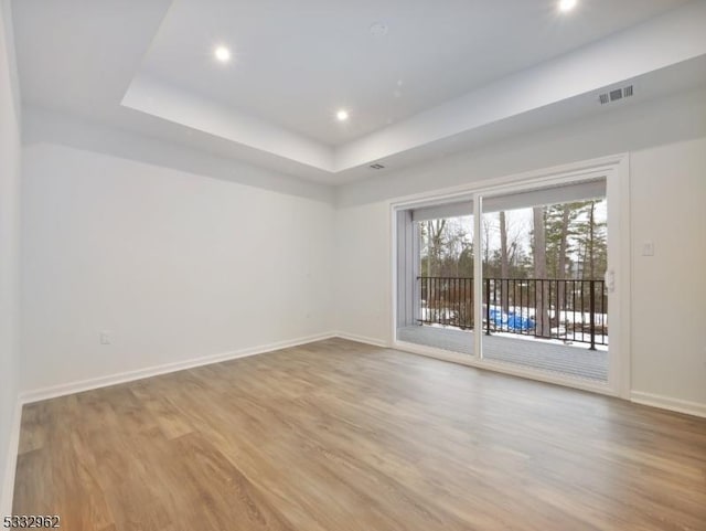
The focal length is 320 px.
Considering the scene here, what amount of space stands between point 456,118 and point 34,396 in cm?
457

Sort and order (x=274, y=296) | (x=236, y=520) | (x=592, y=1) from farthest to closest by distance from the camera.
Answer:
(x=274, y=296), (x=592, y=1), (x=236, y=520)

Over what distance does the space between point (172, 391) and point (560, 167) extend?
4.21 metres

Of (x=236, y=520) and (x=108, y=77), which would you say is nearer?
(x=236, y=520)

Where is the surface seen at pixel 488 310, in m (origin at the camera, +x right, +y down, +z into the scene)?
(2.30, 0.77, 5.50)

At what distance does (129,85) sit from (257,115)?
129cm

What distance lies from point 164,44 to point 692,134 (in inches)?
161

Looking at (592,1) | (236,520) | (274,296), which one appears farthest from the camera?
(274,296)

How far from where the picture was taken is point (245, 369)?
3.58 m

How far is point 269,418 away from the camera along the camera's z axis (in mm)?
2402

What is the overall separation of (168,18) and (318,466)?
9.94 ft

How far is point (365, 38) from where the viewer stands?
7.88ft

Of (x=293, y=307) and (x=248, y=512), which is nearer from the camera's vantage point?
(x=248, y=512)

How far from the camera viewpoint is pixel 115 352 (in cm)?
314

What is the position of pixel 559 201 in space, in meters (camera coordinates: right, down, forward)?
(2.86, -0.89, 4.46)

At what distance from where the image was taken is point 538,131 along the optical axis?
3.23m

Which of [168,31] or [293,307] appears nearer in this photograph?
[168,31]

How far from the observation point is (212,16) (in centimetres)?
216

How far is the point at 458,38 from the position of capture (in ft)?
7.86

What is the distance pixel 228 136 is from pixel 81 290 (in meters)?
2.04

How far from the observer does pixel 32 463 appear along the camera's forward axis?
1.85 m

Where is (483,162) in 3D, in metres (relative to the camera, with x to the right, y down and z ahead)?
(1.48, -1.16, 3.64)

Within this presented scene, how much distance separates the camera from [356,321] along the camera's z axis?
198 inches
